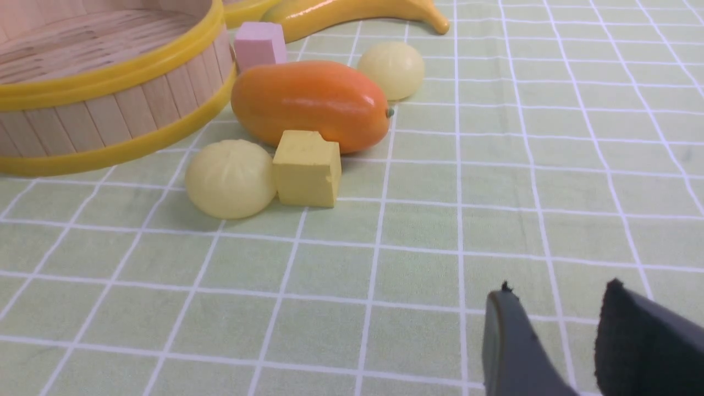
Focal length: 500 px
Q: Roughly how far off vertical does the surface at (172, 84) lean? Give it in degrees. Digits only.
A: 5
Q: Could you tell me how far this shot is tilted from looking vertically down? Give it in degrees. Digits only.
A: 48
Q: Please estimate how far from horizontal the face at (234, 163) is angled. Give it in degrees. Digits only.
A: 19
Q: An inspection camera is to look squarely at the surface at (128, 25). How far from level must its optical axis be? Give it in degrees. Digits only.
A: 88
